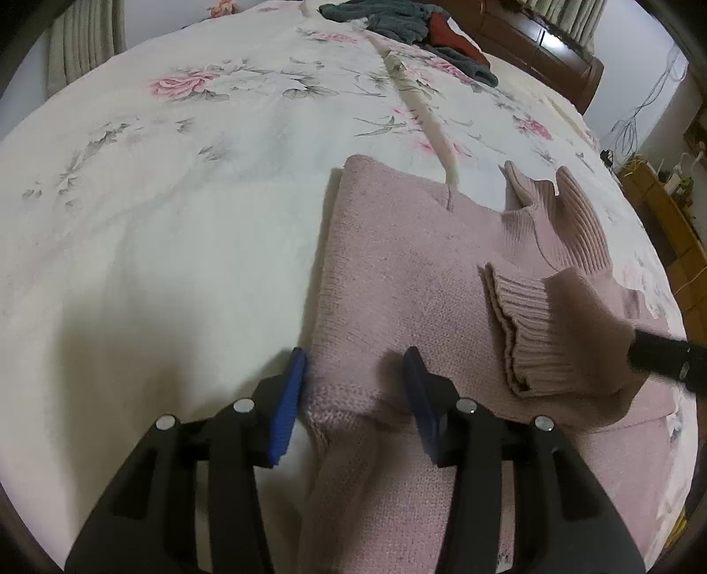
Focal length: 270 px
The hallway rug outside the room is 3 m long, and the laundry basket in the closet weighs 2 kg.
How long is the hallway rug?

3 m

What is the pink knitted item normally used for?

It is worn on the upper body to keep warm.

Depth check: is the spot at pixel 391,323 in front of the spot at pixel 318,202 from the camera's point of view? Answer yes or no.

Yes.

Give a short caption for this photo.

Robot gripper handling a pink knit garment on a bed

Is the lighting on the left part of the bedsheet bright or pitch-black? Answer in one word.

Bright

